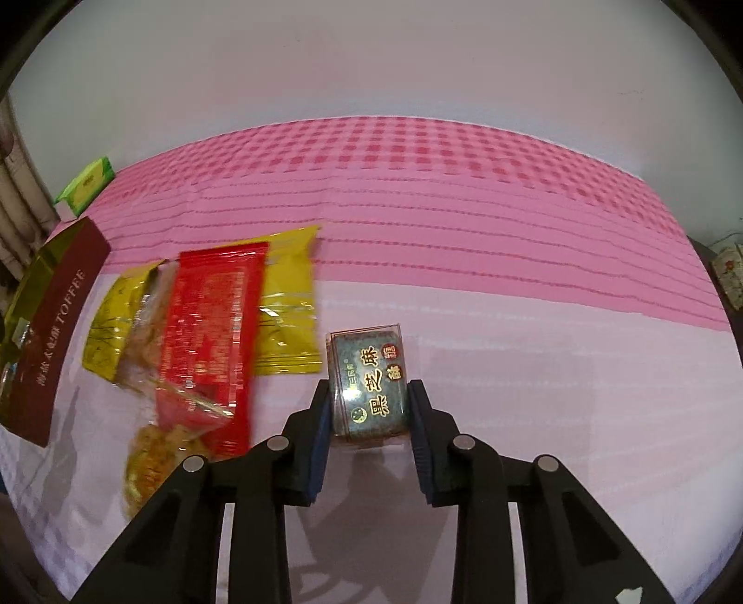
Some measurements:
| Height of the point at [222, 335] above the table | 2.3 cm |
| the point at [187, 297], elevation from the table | 2.8 cm |
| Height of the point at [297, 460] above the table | 4.8 cm |
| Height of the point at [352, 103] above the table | 2.1 cm |
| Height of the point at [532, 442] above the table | 0.0 cm |
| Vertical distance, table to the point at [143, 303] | 2.0 cm |
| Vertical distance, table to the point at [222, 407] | 1.6 cm |
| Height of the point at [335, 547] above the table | 0.0 cm |
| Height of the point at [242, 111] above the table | 3.1 cm |
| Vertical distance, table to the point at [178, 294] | 2.8 cm |
